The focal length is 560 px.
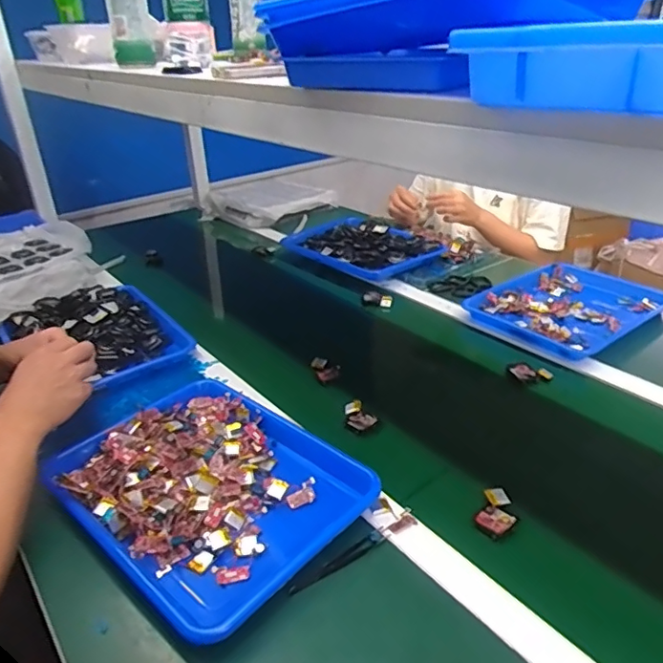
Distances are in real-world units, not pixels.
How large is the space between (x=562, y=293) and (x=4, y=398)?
89.7cm

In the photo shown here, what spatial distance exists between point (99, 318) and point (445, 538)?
0.678m

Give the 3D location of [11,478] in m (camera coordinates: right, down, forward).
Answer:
(-0.325, 0.149, 0.567)

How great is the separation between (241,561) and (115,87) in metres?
0.761

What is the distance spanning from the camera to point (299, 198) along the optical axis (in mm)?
1534

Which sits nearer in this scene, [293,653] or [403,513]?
[293,653]

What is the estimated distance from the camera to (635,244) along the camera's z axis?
234.9 cm

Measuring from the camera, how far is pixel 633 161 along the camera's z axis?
1.062 feet

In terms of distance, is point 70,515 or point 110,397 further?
point 110,397

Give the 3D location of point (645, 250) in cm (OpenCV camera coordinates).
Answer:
(130.0, -33.4, 229.2)

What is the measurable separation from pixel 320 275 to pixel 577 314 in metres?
0.560

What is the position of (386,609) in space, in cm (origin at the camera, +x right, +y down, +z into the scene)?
(5.0, 25.2, 50.3)

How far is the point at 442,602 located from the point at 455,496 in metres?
0.130

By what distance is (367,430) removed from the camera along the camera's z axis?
71.4cm

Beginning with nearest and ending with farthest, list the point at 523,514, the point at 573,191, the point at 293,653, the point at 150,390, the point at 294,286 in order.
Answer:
the point at 573,191, the point at 293,653, the point at 523,514, the point at 150,390, the point at 294,286

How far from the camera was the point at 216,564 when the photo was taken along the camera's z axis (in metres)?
0.537

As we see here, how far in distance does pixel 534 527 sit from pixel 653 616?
0.399 feet

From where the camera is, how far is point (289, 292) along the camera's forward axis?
1.499 m

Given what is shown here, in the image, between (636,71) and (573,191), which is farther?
(573,191)

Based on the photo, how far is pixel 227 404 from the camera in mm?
727

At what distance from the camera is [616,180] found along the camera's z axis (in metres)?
0.335

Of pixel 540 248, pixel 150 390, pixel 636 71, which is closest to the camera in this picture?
pixel 636 71

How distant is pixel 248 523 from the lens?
0.577 meters
